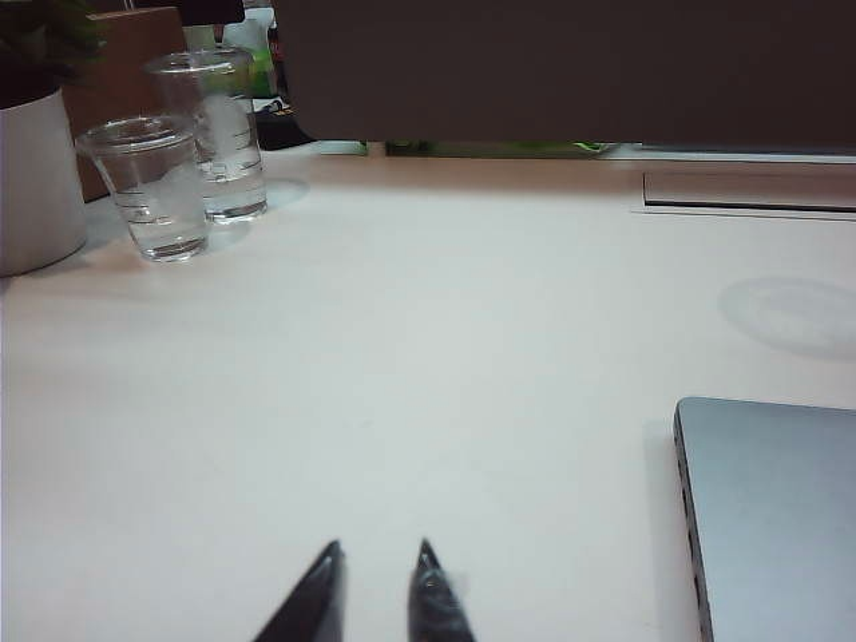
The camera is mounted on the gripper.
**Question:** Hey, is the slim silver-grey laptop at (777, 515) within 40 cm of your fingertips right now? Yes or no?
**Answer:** Yes.

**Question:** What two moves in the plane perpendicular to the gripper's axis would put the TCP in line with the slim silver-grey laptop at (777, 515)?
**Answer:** Right 14.0 cm and down 10.3 cm.

